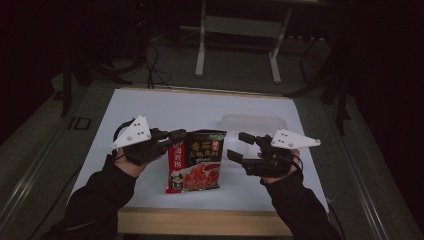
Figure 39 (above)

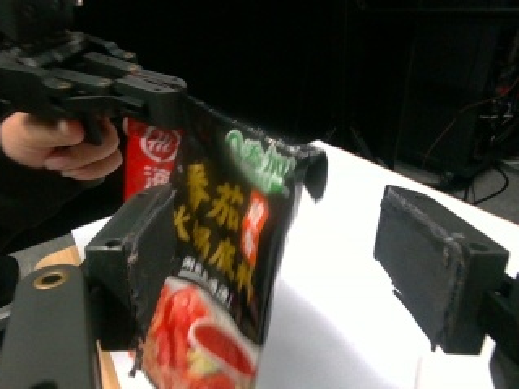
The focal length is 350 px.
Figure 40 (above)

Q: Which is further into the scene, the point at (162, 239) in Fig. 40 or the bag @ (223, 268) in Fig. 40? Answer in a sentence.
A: Of the point at (162, 239) in Fig. 40 and the bag @ (223, 268) in Fig. 40, the one farther from the camera is the bag @ (223, 268) in Fig. 40.
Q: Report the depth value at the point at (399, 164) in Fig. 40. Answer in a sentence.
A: The z-distance from the camera to the point at (399, 164) in Fig. 40 is 1.837 m.
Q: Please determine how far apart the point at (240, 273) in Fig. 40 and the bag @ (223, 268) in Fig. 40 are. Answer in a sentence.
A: The distance from the point at (240, 273) in Fig. 40 to the bag @ (223, 268) in Fig. 40 is 0.012 m.
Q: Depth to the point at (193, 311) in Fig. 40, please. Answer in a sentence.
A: The depth of the point at (193, 311) in Fig. 40 is 0.175 m.
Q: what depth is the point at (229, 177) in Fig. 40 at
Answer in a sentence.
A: The point at (229, 177) in Fig. 40 appears at a camera distance of 0.153 m.
